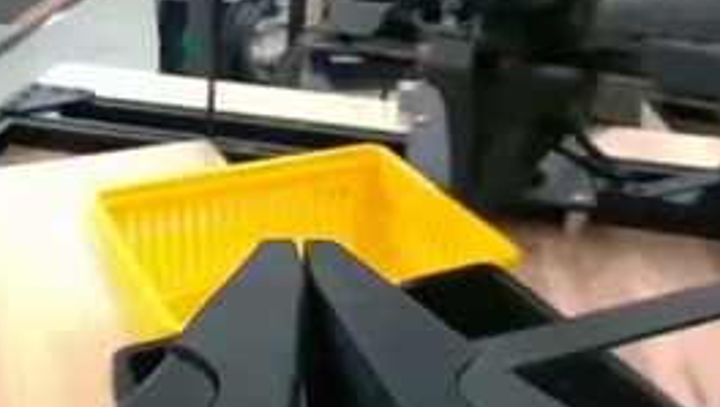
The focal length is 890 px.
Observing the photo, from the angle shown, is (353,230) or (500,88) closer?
(353,230)

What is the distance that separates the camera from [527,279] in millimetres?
552

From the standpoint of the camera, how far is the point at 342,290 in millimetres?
91

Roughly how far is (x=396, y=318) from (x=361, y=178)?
0.375 m

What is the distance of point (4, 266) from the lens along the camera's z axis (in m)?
0.428

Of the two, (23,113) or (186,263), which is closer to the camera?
(186,263)

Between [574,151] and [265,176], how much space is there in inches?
11.12

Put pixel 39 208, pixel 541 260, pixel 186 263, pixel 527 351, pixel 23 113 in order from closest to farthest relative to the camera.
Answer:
pixel 527 351 < pixel 186 263 < pixel 39 208 < pixel 541 260 < pixel 23 113

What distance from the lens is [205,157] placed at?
56.6cm

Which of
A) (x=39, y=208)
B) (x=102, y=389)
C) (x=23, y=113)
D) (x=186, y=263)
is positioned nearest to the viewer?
(x=102, y=389)

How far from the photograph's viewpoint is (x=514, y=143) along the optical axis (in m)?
0.571

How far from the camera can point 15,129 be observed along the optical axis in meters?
0.640

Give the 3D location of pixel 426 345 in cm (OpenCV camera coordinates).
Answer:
(0.5, 1.2, 7.8)

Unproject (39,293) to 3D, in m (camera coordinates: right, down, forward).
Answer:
(-0.154, 0.044, 0.413)

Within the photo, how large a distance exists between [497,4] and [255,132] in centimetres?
25.7

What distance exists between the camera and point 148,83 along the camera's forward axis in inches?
30.23

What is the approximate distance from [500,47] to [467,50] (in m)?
0.019

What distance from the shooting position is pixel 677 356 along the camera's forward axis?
0.501 meters

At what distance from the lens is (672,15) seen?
5.791 ft

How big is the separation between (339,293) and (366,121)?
0.650 metres

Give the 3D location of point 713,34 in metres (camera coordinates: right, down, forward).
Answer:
(0.668, -0.329, 1.778)

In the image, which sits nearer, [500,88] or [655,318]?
[655,318]

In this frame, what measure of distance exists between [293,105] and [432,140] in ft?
0.491
